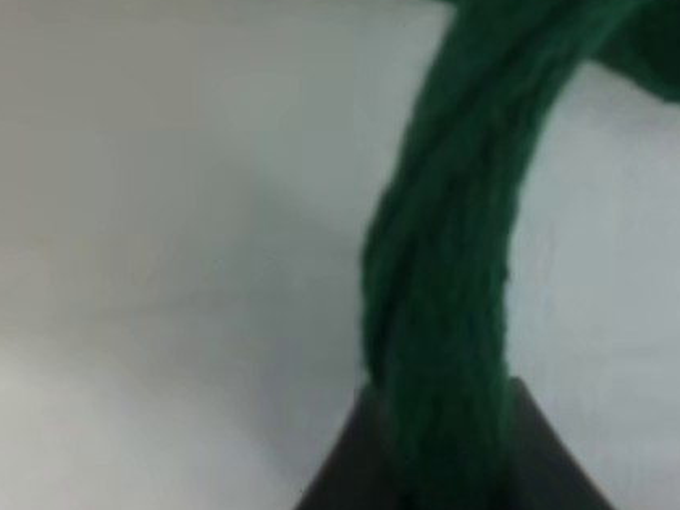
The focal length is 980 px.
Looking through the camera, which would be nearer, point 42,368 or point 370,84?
point 370,84

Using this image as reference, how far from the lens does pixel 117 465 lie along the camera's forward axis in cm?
17.4

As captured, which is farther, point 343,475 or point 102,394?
point 102,394

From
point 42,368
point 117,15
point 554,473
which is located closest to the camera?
point 554,473

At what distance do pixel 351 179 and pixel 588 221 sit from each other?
0.04 metres

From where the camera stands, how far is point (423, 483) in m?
0.10

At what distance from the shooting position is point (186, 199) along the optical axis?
153 mm

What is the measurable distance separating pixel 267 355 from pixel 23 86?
56mm

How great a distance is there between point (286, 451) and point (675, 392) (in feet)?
0.22

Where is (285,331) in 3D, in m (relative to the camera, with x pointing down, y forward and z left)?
(0.012, 0.162, 0.009)

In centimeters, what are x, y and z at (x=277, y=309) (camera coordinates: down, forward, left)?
(0.9, 16.0, 1.0)

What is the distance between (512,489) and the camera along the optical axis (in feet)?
0.31

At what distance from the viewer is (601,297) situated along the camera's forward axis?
0.15 m

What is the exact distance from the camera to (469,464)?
95 millimetres

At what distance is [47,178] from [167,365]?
1.42 inches

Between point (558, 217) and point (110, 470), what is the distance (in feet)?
0.29

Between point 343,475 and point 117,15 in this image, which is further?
point 117,15

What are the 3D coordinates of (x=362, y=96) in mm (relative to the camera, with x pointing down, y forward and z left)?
(-24, 145, -3)

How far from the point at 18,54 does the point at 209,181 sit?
0.03 meters

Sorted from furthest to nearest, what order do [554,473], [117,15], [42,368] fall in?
1. [42,368]
2. [117,15]
3. [554,473]

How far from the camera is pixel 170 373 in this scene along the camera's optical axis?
0.545 ft

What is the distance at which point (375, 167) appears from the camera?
150 millimetres

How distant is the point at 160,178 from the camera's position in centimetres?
15.2
